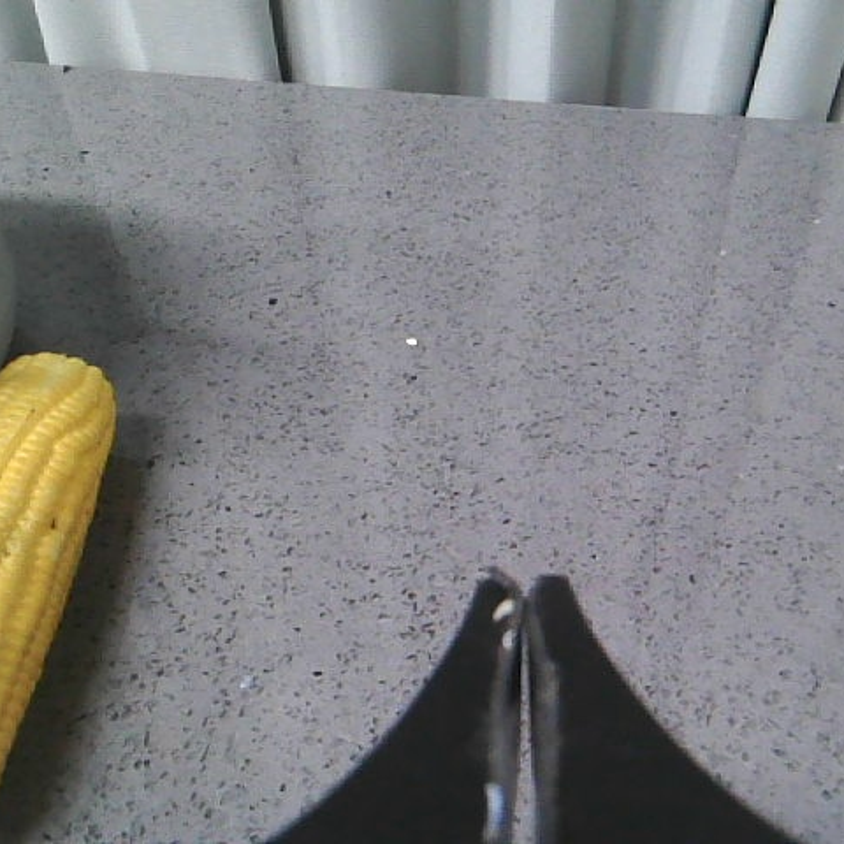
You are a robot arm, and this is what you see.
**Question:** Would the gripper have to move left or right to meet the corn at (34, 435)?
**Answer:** left

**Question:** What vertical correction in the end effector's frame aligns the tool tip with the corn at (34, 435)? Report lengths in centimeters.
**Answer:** down by 2.7 centimeters

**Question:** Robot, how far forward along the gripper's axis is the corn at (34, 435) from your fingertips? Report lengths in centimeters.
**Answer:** approximately 13.7 centimeters

